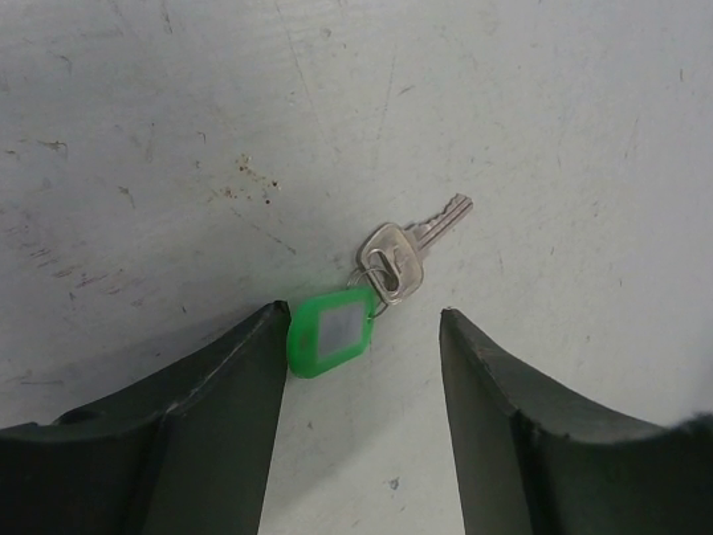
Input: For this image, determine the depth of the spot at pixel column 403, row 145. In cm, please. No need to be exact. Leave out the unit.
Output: 17
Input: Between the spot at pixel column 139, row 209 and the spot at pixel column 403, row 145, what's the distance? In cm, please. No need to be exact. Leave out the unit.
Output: 8
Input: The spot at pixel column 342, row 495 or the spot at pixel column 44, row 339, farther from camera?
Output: spot at pixel column 342, row 495
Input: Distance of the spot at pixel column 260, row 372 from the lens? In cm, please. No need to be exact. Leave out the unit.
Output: 12
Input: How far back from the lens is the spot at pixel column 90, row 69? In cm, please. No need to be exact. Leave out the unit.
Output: 11
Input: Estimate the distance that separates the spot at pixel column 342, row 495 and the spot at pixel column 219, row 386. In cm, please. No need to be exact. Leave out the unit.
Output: 11
